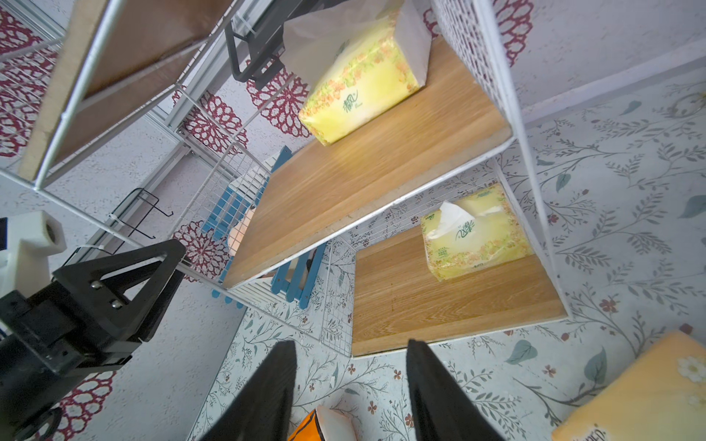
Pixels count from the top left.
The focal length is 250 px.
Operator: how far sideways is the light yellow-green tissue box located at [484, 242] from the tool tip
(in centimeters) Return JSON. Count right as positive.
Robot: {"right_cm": 17.0}
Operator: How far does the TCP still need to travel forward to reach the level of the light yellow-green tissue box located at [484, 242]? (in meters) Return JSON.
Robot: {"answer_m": 0.208}
